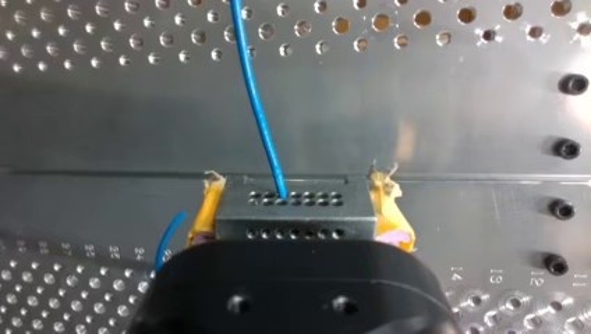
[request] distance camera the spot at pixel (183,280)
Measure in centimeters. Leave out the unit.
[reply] 7.9
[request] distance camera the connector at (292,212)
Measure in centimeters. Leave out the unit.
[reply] 10.9
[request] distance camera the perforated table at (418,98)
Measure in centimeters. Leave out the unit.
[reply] 23.4
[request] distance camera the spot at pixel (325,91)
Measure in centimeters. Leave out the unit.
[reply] 24.6
